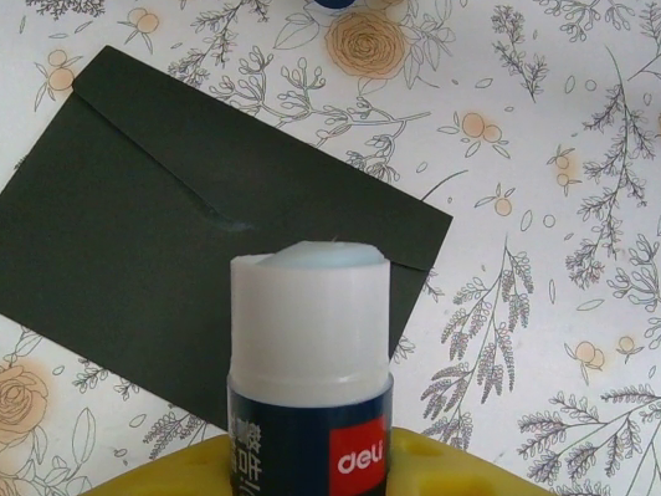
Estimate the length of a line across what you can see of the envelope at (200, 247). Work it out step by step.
True span ≈ 12.4 cm
Endpoints: (133, 383), (263, 123)
Apparent span = √((263 - 133)² + (383 - 123)²) = 291 px
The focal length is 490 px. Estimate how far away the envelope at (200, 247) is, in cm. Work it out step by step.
Distance = focal length × true span / apparent span = 490 × 12.4 / 291 = 20.9 cm
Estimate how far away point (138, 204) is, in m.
0.203
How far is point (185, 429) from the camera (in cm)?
18.8
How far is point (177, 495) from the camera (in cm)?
7.1
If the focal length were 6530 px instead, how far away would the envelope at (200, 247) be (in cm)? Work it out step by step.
Distance = focal length × true span / apparent span = 6530 × 12.4 / 291 = 278.3 cm
